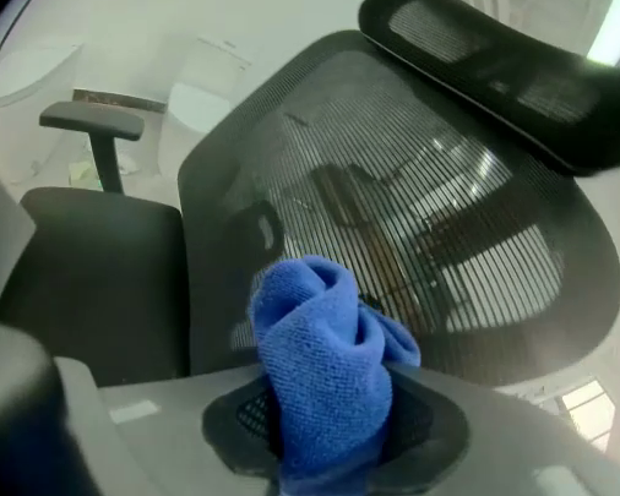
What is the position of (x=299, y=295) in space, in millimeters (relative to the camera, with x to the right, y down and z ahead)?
(-5, 23, 89)

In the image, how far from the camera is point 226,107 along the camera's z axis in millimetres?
975

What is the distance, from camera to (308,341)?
63 millimetres

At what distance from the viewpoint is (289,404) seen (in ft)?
0.189

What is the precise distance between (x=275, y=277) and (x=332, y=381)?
56mm

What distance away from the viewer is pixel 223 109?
95.1 centimetres

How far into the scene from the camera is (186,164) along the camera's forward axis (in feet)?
1.167

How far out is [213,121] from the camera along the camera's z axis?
0.847 m

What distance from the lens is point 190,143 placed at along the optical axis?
0.826 meters

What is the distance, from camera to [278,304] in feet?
0.299

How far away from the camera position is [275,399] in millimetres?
67

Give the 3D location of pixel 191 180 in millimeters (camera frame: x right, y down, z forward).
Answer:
(-236, -135, 341)

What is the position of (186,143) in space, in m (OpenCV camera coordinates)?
(-0.629, -0.525, 0.820)
